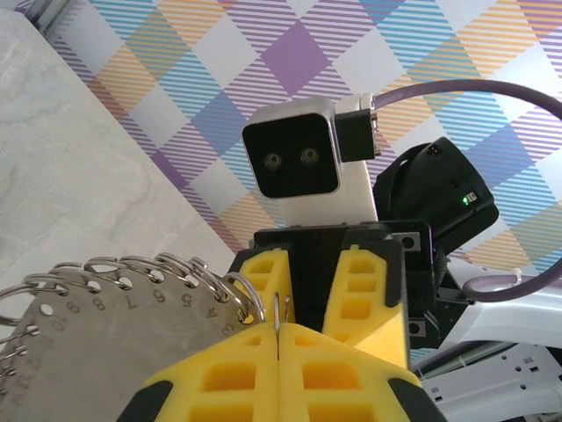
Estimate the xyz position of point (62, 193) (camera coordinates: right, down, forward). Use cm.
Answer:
(-25.5, -2.2, 41.0)

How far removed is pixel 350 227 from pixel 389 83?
1.618 ft

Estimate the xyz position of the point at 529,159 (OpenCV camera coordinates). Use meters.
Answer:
(0.441, -0.091, 0.592)

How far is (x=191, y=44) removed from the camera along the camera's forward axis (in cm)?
60.3

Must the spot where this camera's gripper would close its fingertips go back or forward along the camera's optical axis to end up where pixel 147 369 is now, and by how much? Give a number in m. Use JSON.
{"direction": "forward", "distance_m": 0.035}

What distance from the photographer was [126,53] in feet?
2.045

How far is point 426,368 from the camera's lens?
0.765m

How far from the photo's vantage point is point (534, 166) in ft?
1.951

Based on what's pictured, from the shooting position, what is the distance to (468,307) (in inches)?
10.36

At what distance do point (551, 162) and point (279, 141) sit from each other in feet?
2.109

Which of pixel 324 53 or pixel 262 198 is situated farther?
pixel 262 198

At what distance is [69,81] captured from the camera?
550mm

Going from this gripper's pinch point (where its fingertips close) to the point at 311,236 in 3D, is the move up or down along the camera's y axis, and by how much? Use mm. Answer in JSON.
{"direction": "up", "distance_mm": 23}

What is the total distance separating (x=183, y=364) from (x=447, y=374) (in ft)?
1.457

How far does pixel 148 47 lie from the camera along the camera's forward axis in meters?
0.615

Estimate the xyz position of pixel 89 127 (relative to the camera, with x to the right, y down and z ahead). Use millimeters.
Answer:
(-285, -130, 522)

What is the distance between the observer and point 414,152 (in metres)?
0.245

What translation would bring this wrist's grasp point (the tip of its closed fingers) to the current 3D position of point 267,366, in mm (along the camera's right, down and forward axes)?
(-3, -4, -24)

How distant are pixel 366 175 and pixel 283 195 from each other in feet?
0.140

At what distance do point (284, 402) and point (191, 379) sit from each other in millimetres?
19

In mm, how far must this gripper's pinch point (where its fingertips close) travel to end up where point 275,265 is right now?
60

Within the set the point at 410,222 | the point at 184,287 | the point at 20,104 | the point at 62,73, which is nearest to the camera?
the point at 184,287

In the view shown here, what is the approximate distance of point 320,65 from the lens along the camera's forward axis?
0.586 metres

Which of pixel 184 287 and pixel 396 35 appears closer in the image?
pixel 184 287

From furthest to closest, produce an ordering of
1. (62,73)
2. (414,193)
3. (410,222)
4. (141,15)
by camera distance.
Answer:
(141,15), (62,73), (414,193), (410,222)

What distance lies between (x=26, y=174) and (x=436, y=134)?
0.608m

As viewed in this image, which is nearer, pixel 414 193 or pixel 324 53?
pixel 414 193
